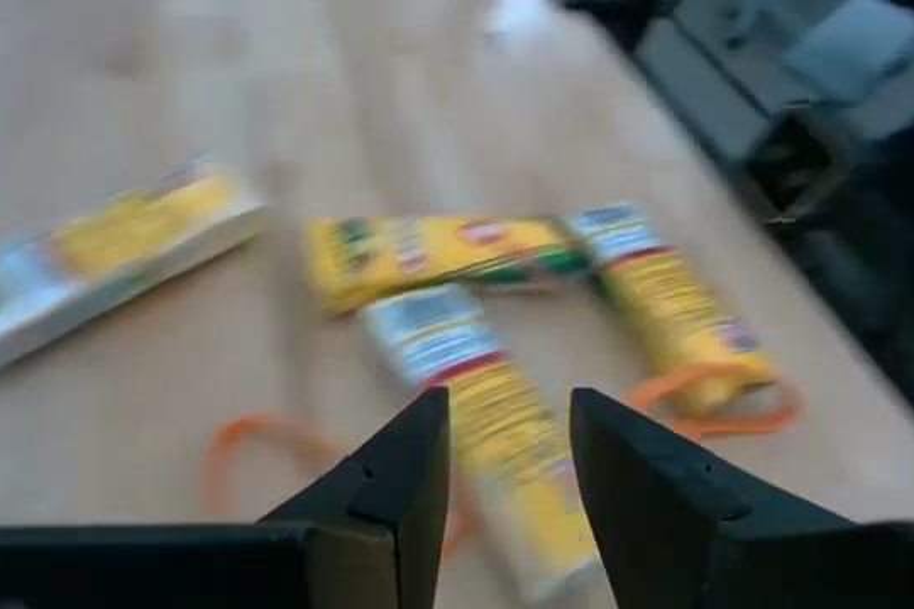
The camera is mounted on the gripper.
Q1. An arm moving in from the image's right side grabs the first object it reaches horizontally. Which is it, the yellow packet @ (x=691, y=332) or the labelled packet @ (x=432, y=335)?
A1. the yellow packet

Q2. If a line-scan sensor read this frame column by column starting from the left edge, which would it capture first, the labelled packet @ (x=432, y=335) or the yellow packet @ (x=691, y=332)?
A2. the labelled packet

